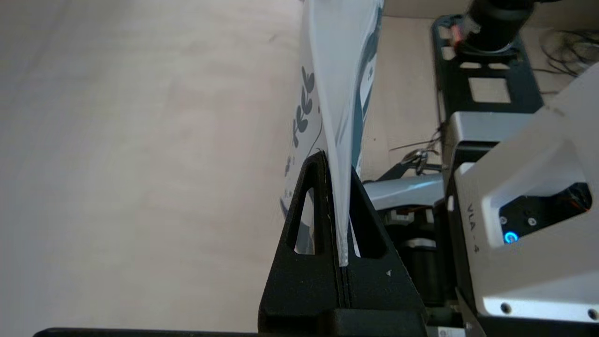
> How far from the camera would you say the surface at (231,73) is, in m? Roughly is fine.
0.28
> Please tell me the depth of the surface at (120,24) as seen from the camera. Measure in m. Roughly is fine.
0.30
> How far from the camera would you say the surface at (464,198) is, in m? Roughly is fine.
0.40
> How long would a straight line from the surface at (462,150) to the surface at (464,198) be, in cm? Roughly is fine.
7
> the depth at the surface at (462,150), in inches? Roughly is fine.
17
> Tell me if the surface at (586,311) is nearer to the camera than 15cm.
no
